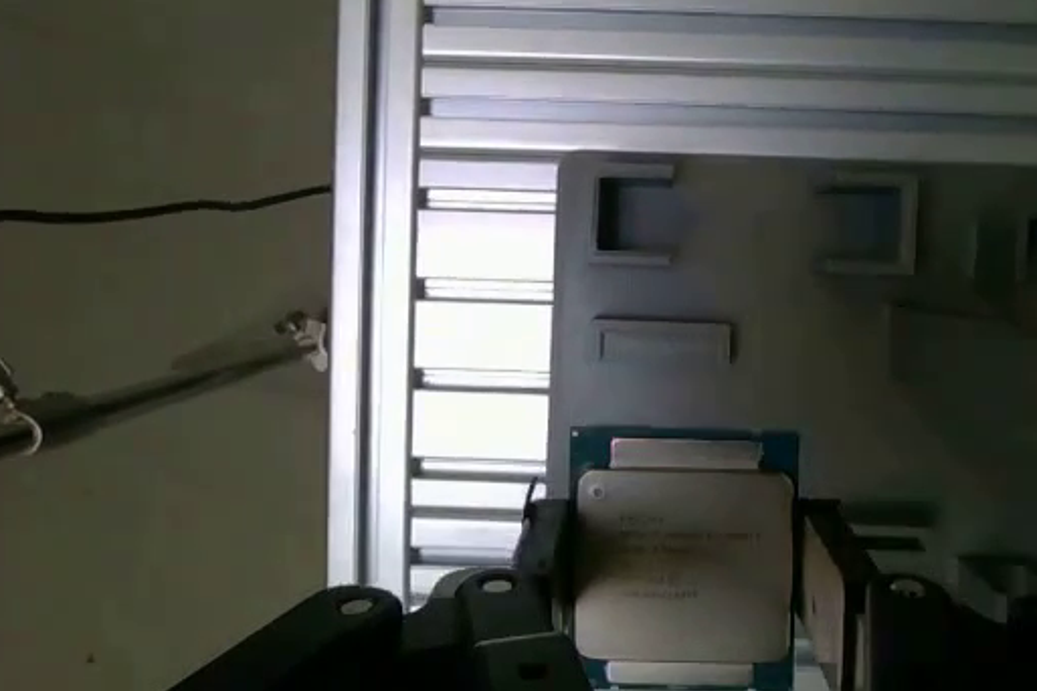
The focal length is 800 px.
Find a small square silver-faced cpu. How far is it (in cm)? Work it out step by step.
Pixel: (684, 582)
Opposite edges: (682, 683), (685, 469)
Span in pixels = √((685 − 682)² + (683 − 469)²) = 214 px
Physical span ≈ 4.3 cm
Distance from the camera = focal length × physical span ÷ span in pixels = 800 × 4.3 ÷ 214 = 16.1 cm
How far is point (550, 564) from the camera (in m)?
0.129
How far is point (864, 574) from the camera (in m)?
0.128
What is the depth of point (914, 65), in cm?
34.4
